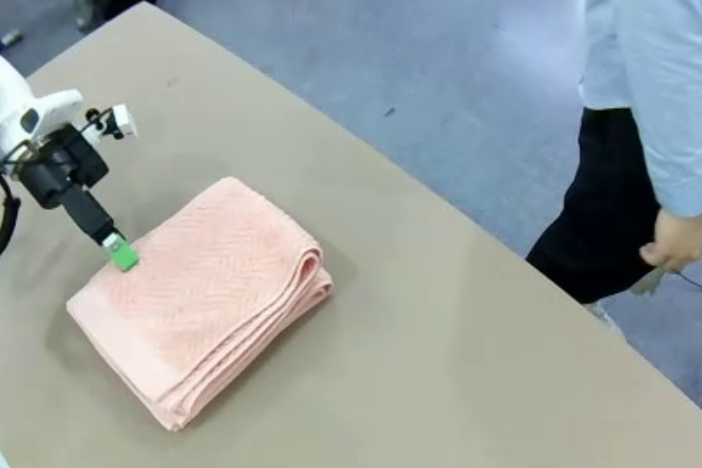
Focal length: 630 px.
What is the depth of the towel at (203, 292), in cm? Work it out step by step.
Real size ≈ 24.6 cm
Opposite edges: (118, 370), (287, 217)
Size in pixels = √((287 - 118)² + (370 - 217)²) = 228 px
Depth = focal length × real size / size in pixels = 630 × 24.6 / 228 = 68.0 cm
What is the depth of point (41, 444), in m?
0.675
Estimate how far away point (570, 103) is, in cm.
191.9
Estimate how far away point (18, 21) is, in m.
2.637
